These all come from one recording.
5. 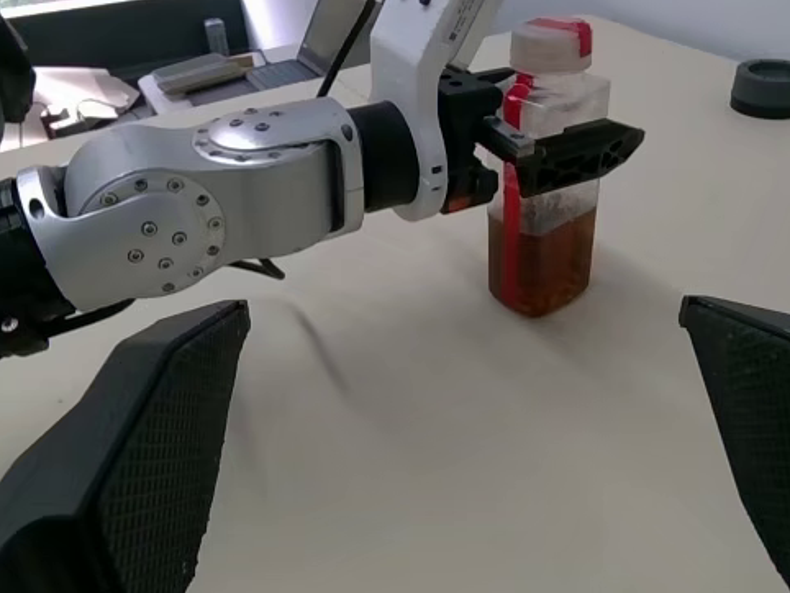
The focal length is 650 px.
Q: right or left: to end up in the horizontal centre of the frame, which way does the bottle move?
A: Left.
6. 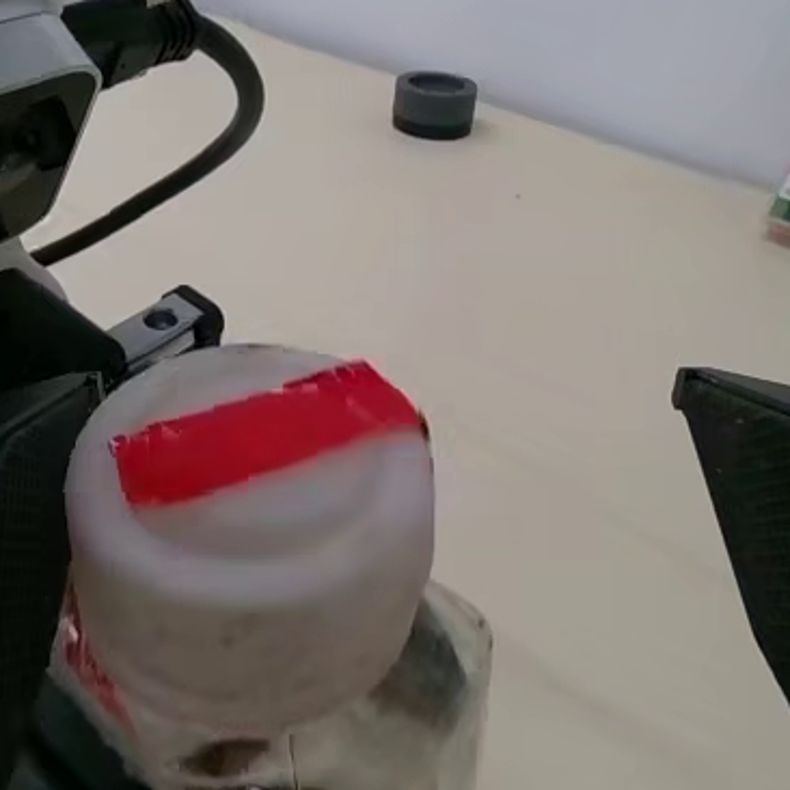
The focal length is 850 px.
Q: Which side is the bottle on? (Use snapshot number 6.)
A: Left.
